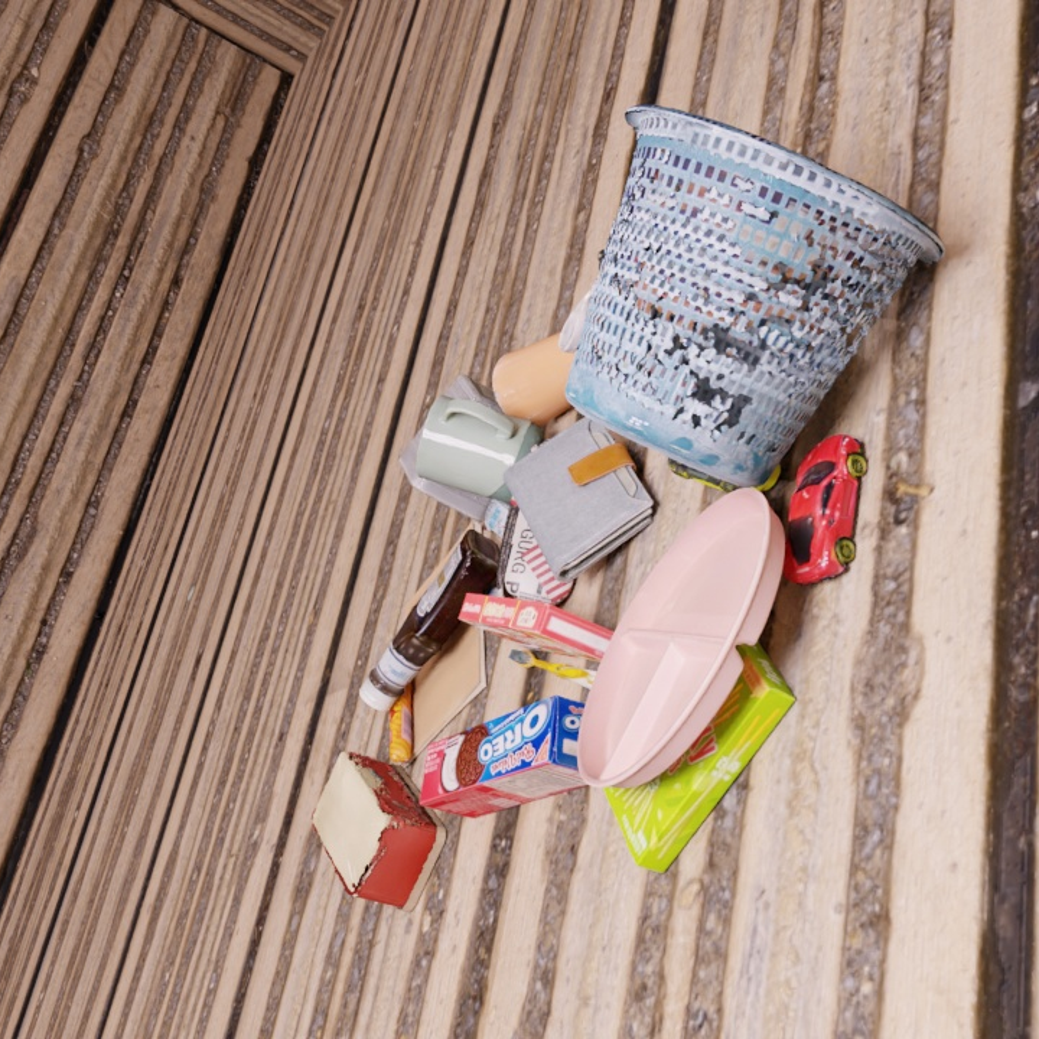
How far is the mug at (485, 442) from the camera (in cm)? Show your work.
Edges: (434, 400), (537, 445)
Physical size ≈ 10.6 cm
Apparent size = √((537 − 434)² + (445 − 400)²) = 112 px
Focal length ≈ 1320 px
Depth = focal length × physical size / apparent size = 1320 × 10.6 / 112 = 124.9 cm
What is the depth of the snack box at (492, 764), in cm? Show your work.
Edges: (420, 783), (578, 738)
Physical size ≈ 13.1 cm
Apparent size = √((578 − 420)² + (783 − 738)²) = 164 px
Depth = focal length × physical size / apparent size = 1320 × 13.1 / 164 = 105.4 cm
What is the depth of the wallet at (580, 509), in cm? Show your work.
Edges: (545, 440), (615, 551)
Physical size ≈ 11.0 cm
Apparent size = √((615 − 545)² + (551 − 440)²) = 131 px
Depth = focal length × physical size / apparent size = 1320 × 11.0 / 131 = 110.8 cm
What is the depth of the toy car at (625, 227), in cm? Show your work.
Edges: (637, 171), (601, 271)
Physical size ≈ 10.3 cm
Apparent size = √((637 − 601)² + (271 − 171)²) = 106 px
Depth = focal length × physical size / apparent size = 1320 × 10.3 / 106 = 128.3 cm
